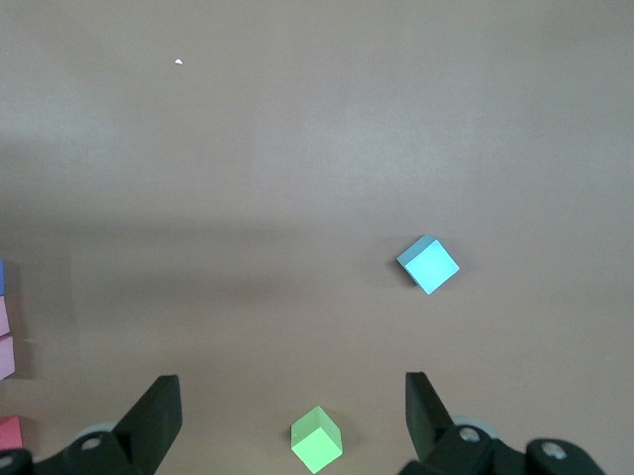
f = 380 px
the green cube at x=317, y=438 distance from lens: 59.8 cm
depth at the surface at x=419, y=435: 13.3 cm
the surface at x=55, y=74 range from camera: 56.7 cm
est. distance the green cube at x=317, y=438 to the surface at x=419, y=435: 52.7 cm
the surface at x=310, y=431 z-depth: 60.4 cm
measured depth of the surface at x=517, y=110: 58.8 cm
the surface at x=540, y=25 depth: 56.9 cm
